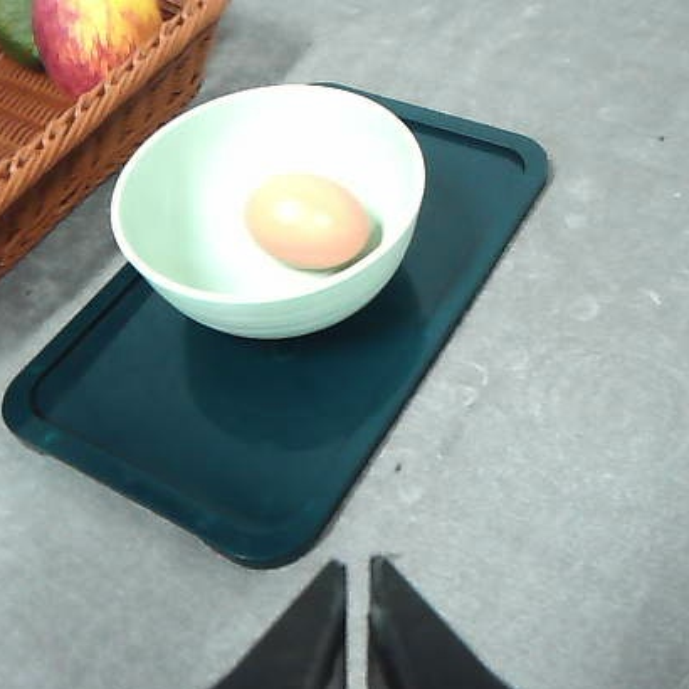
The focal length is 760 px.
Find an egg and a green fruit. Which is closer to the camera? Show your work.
Egg: at (301, 217), depth ≈ 34.1 cm
Green fruit: at (14, 26), depth ≈ 43.5 cm
Depths: 34.1 < 43.5
Closer: egg
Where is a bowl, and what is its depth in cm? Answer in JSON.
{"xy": [182, 192], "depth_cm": 35.6}
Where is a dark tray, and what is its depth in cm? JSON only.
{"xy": [242, 437], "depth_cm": 32.3}
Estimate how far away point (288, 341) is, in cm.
35.1
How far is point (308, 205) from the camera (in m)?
0.345
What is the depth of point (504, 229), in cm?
37.2
